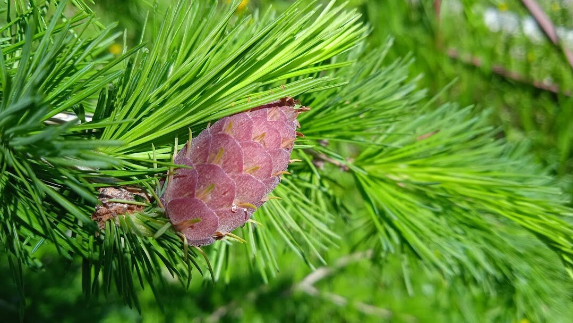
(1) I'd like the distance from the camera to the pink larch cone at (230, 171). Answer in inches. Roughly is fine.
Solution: 4
